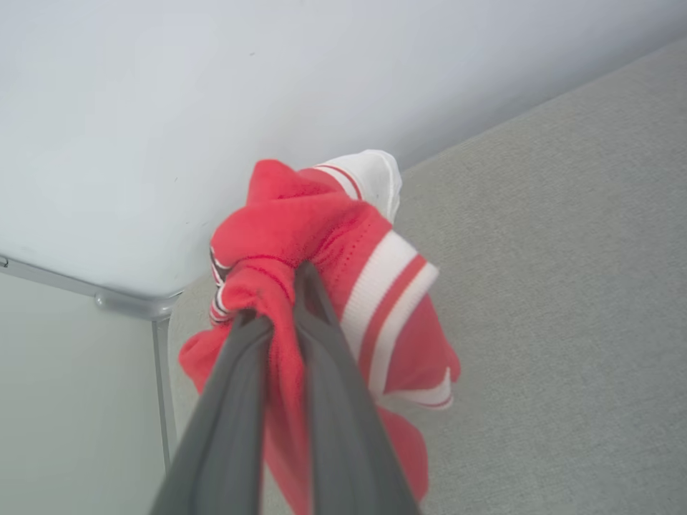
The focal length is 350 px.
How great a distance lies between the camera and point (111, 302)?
72.1 centimetres

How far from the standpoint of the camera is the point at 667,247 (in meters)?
0.371

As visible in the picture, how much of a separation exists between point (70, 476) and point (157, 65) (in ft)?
2.031

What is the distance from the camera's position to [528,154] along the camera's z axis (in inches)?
17.88

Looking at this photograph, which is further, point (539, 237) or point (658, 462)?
point (539, 237)

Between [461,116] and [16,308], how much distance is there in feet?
2.762

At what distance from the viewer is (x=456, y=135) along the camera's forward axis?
0.679 metres

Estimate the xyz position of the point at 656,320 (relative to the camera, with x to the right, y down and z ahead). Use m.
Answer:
(0.290, 0.059, 0.350)

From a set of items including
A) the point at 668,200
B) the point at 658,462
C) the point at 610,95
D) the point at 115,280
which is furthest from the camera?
the point at 115,280

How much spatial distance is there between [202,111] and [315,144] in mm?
194

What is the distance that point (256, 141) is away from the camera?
20.92 inches

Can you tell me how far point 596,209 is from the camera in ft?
1.315

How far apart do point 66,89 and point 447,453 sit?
0.573 meters

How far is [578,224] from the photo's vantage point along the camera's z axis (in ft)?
1.310

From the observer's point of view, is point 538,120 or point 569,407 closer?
point 569,407

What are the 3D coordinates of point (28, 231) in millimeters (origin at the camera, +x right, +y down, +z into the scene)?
(-529, -43, 514)

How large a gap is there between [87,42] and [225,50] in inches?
5.95

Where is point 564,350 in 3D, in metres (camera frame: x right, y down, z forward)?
(0.210, 0.088, 0.357)

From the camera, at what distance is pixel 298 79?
0.464 meters

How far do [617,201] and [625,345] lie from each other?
6.10 inches

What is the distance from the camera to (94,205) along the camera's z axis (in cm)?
52.2

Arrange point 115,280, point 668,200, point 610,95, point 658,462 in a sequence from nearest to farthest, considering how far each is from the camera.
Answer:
point 658,462
point 668,200
point 610,95
point 115,280

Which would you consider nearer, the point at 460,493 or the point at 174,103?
the point at 460,493
